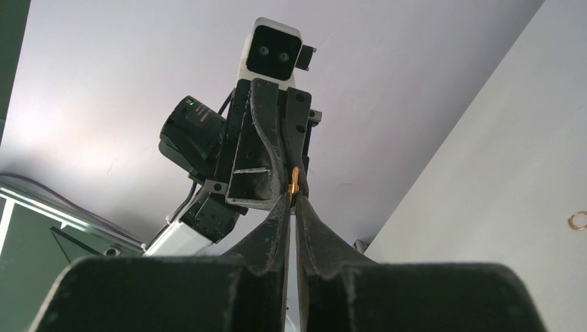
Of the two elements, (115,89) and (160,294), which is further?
(115,89)

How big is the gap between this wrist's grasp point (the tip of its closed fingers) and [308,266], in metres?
0.084

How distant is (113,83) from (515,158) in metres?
0.811

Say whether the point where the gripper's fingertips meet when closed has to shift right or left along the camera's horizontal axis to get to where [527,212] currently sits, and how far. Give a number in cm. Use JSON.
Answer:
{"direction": "right", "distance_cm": 30.9}

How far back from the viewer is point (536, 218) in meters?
0.378

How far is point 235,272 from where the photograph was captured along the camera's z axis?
34 millimetres

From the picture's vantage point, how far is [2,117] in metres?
0.705

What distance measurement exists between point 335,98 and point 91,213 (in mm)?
712

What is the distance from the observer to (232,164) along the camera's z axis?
240mm

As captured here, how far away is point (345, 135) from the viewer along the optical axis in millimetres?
719

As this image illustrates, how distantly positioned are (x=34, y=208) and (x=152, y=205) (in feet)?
0.969

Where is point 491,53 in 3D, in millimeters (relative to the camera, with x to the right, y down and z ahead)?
(429, -248, 649)

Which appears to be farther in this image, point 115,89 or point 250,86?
point 115,89

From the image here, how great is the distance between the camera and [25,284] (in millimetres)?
875

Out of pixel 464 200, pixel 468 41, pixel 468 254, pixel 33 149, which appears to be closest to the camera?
pixel 468 254

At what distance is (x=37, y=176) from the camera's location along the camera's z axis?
764 mm

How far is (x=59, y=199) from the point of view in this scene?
30.93 inches

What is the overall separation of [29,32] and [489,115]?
3.175ft

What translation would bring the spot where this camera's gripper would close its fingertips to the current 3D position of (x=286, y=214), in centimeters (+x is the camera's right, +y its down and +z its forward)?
(-0.2, 0.1, -3.7)

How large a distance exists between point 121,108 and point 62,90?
0.137 metres

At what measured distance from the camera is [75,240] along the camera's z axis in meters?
0.692

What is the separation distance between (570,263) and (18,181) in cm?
111.8

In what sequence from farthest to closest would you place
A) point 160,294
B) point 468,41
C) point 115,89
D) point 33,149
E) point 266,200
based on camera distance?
point 33,149
point 115,89
point 468,41
point 266,200
point 160,294

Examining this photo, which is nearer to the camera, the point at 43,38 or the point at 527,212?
the point at 527,212

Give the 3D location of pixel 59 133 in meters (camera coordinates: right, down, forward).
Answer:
(-0.578, -0.081, 0.723)

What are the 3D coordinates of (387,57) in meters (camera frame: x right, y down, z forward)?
(0.203, -0.242, 0.657)

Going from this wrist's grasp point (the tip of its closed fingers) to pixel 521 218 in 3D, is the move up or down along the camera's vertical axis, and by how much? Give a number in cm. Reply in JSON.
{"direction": "down", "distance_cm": 5.3}
